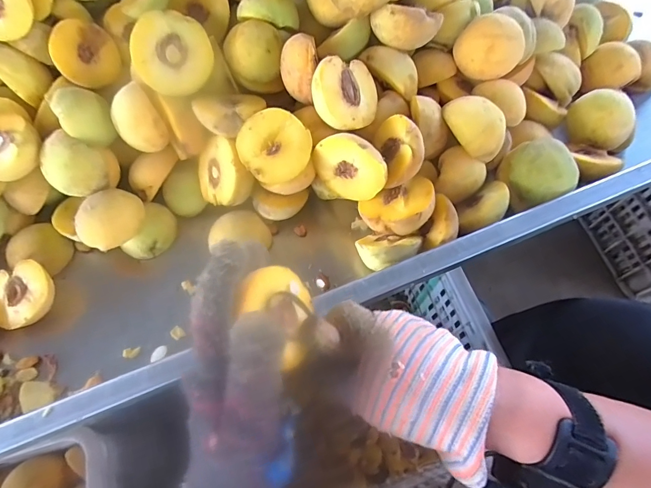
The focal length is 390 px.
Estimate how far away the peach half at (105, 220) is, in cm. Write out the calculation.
Opposite edges: (74, 219), (144, 219)
Real size ≈ 7.2 cm
Size in pixels = 144 - 74 = 70 px
Distance from the camera = focal length * real size / size in pixels = 390 * 7.2 / 70 = 40.1 cm
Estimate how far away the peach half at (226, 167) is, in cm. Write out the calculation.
Opposite edges: (224, 137), (224, 206)
Real size ≈ 7.2 cm
Size in pixels = 206 - 137 = 69 px
Distance from the camera = focal length * real size / size in pixels = 390 * 7.2 / 69 = 40.7 cm
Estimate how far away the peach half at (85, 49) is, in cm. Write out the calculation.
Opposite edges: (49, 54), (120, 55)
Real size ≈ 7.6 cm
Size in pixels = sqrt((120 - 49)^2 + (55 - 54)^2) = 71 px
Distance from the camera = focal length * real size / size in pixels = 390 * 7.6 / 71 = 41.7 cm
